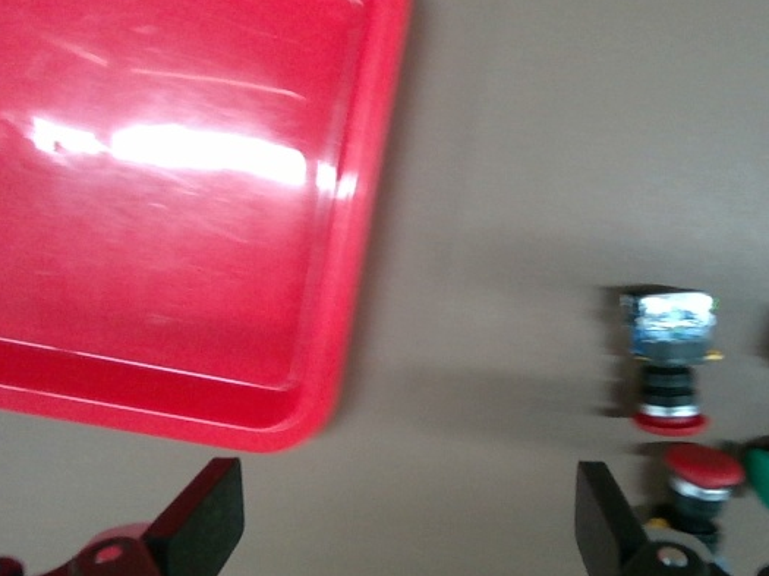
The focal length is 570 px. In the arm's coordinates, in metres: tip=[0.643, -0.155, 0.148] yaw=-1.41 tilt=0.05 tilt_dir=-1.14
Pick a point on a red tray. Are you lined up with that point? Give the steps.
Red tray: pixel (185, 82)
Where the gripper would land: (413, 371)
Gap right in the image ≈ -0.114 m
Gap up in the image ≈ 0.156 m
Image right, in the arm's axes = (cos(yaw), sin(yaw)) = (cos(-1.41), sin(-1.41)) = (0.160, -0.987)
Image up, in the arm's axes = (-sin(yaw), cos(yaw)) = (0.987, 0.160)
Move = gap right × image right + gap up × image up = -0.114 × (0.160, -0.987) + 0.156 × (0.987, 0.160) = (0.136, 0.137) m
Target = tip + move = (0.643, -0.155) + (0.136, 0.137) = (0.779, -0.018) m
Length of the move = √(0.136² + 0.137²) = 0.193 m
Lined up (within 0.02 m)? 0.193 ≥ 0.02, so no
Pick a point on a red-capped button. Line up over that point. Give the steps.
Red-capped button: pixel (709, 468)
Where the gripper would land: (413, 371)
Gap right in the image ≈ 0.160 m
Gap up in the image ≈ -0.052 m
Image right, in the arm's axes = (cos(yaw), sin(yaw)) = (cos(-1.41), sin(-1.41)) = (0.160, -0.987)
Image up, in the arm's axes = (-sin(yaw), cos(yaw)) = (0.987, 0.160)
Move = gap right × image right + gap up × image up = 0.160 × (0.160, -0.987) + (-0.052) × (0.987, 0.160) = (-0.026, -0.166) m
Target = tip + move = (0.643, -0.155) + (-0.026, -0.166) = (0.617, -0.321) m
Length of the move = √((-0.026)² + (-0.166)²) = 0.168 m
Lined up before the move (within 0.02 m)? 0.168 ≥ 0.02, so no
